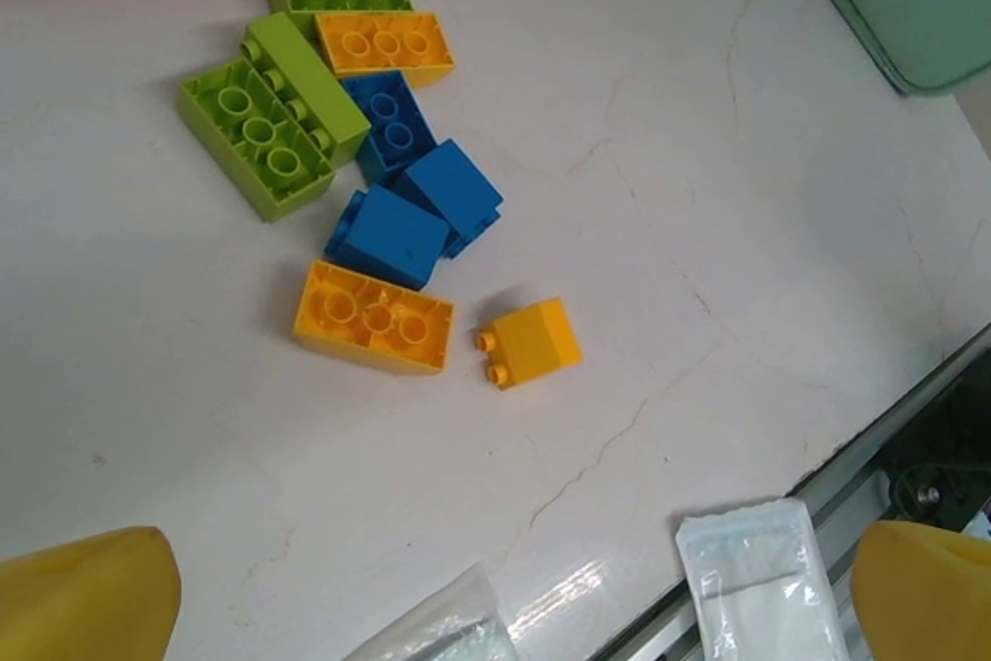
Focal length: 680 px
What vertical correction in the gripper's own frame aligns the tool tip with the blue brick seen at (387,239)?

2.4 cm down.

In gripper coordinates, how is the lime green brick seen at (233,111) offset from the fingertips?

11.7 cm to the left, 2.3 cm up, 22.5 cm forward.

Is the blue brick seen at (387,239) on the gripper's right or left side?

Left.

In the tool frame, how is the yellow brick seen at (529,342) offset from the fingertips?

0.9 cm to the right, 7.4 cm down, 20.0 cm forward.

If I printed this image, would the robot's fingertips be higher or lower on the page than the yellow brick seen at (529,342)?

Lower.

